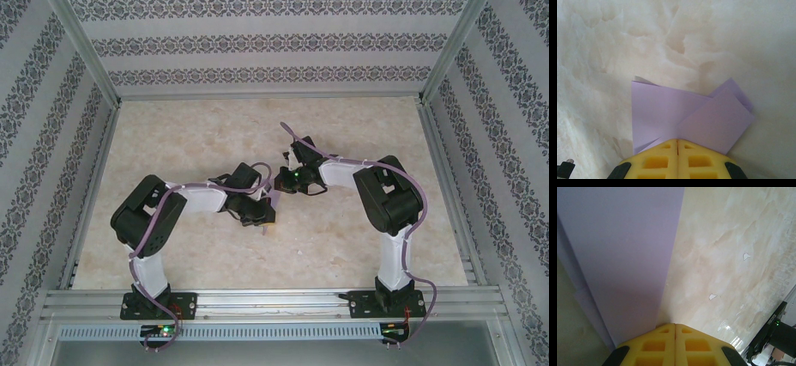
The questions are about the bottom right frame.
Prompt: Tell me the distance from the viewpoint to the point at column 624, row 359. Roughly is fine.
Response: 55 millimetres

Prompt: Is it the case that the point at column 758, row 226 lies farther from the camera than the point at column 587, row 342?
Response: yes

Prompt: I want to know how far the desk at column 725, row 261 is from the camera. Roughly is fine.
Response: 113 millimetres

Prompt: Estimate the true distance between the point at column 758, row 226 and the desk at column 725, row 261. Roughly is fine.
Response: 52 millimetres

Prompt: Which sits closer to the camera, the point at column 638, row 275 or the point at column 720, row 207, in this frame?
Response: the point at column 638, row 275

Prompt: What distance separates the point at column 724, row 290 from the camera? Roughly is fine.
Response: 129 millimetres

